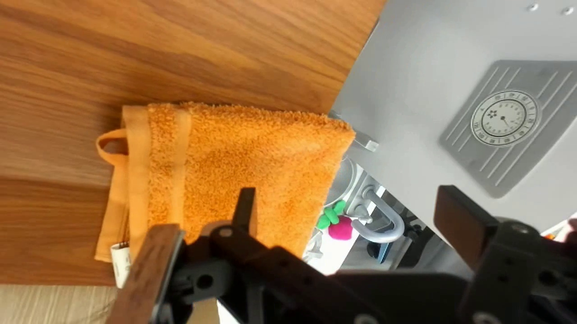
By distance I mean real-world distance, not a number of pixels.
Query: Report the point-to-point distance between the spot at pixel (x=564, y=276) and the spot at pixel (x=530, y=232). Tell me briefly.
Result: Around 0.7 inches, point to point.
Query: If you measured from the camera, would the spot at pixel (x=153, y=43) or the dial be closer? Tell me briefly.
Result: Looks like the spot at pixel (x=153, y=43).
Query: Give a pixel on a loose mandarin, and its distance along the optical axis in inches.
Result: This photo doesn't show any loose mandarin.
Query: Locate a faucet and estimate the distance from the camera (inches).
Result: I don't see a faucet.
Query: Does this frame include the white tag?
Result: Yes.
